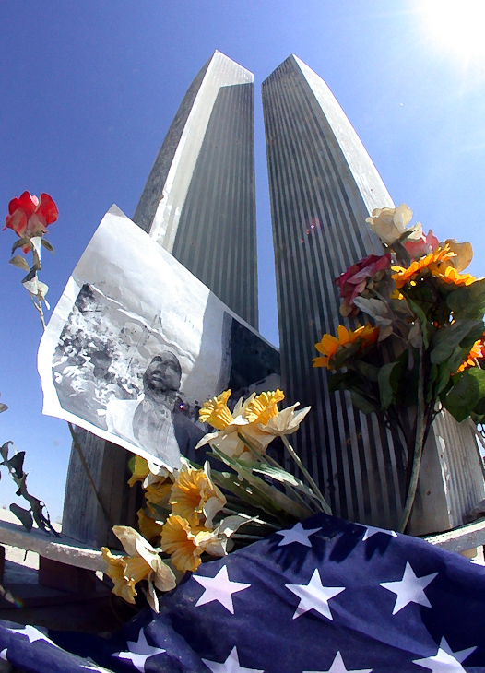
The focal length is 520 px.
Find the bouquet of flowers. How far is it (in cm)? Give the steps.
Position in the image: (213, 497)
Endpoints: (113, 587), (309, 408)
Span in the image = sqrt((309 - 113)^2 + (587 - 408)^2) = 265 px
Physical span ≈ 28.7 cm
Distance from the camera = focal length * physical span / span in the image = 520 * 28.7 / 265 = 56.3 cm
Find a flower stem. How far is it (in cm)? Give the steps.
Position in the image: (416, 442)
Endpoints: (403, 531), (421, 336)
Span in the image = sqrt((421 - 403)^2 + (531 - 336)^2) = 196 px
Physical span ≈ 22.2 cm
Distance from the camera = focal length * physical span / span in the image = 520 * 22.2 / 196 = 58.9 cm
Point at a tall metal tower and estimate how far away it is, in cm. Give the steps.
Position in the image: (195, 239)
Endpoints: (92, 541), (243, 69)
Span in the image = sqrt((243 - 92)^2 + (541 - 69)^2) = 496 px
Physical span ≈ 120.8 cm
Distance from the camera = focal length * physical span / span in the image = 520 * 120.8 / 496 = 126.6 cm
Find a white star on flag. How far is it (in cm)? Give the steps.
Position in the image: (445, 659)
Endpoints: (413, 663), (474, 651)
Span in the image = sqrt((474 - 413)^2 + (663 - 651)^2) = 62 px
Physical span ≈ 4.9 cm
Distance from the camera = focal length * physical span / span in the image = 520 * 4.9 / 62 = 41.1 cm
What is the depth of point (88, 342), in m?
0.68
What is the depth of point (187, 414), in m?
0.78
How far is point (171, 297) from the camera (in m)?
0.81
